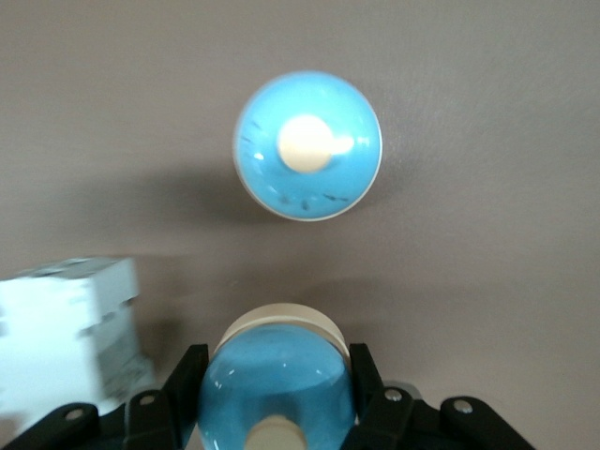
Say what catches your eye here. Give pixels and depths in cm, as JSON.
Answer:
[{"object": "white breaker", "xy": [70, 329], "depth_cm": 15.3}, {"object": "blue bell", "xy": [277, 393], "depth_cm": 11.9}]

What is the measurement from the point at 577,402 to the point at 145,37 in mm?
276

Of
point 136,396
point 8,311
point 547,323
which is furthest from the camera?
point 547,323

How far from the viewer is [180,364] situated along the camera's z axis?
13.7cm

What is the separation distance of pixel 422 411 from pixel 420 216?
8.8 cm

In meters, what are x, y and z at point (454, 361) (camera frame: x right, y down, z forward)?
(0.077, 0.068, 0.183)

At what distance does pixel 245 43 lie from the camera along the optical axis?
16.2 centimetres

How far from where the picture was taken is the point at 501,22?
0.15 meters

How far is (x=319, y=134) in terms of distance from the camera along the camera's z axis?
129 millimetres

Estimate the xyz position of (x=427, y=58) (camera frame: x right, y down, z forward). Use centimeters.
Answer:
(5.5, -7.4, 15.9)

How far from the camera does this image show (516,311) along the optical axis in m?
0.18

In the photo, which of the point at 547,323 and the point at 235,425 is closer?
the point at 235,425

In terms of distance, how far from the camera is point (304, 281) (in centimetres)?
18.0

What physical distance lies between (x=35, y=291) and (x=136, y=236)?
4.7 centimetres

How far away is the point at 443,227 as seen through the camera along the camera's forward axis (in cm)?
17.2

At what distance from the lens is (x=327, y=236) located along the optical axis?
17.5 cm

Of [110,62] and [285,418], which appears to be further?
[110,62]

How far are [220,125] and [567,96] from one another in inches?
6.14
